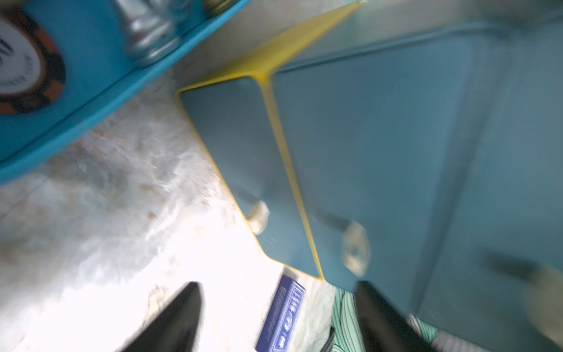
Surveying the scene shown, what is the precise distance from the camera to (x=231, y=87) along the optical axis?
9.8cm

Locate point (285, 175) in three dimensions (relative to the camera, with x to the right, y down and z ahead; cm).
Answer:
(0.5, -0.2, 11.9)

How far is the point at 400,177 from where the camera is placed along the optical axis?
0.268 ft

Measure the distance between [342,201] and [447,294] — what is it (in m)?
0.080

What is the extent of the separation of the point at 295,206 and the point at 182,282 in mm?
107

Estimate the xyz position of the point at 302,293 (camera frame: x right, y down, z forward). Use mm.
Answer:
(39, 169, 311)

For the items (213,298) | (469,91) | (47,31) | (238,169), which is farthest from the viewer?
(213,298)

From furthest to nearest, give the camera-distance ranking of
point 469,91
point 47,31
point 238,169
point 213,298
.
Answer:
point 213,298
point 238,169
point 47,31
point 469,91

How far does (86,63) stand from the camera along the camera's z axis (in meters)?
0.092

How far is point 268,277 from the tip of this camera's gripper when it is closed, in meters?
0.178

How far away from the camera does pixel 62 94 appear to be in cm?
8.7

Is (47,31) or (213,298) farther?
(213,298)

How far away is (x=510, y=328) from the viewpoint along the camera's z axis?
0.343ft

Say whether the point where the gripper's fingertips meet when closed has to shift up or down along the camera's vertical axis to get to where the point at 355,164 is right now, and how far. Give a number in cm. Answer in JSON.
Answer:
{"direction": "up", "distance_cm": 5.7}

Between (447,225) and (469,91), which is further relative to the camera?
(447,225)

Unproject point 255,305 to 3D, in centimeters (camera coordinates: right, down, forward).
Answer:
(-2.7, 14.4, 24.2)

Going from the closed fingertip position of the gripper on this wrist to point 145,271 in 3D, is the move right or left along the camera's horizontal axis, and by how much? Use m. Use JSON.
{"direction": "left", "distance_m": 0.088}

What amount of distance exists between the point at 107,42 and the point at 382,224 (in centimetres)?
16.4

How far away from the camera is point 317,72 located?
7.3 cm

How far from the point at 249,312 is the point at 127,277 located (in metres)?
0.157

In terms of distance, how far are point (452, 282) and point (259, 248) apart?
17.5 cm

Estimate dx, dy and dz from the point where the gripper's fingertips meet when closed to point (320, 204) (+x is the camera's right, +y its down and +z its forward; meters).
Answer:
(0.026, -0.036, 0.025)

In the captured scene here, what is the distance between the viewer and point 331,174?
3.97 inches

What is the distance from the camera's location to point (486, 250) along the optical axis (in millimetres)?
82

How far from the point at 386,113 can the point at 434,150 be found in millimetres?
20

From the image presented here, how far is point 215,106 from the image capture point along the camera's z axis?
11.3 centimetres

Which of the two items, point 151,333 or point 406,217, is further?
point 406,217
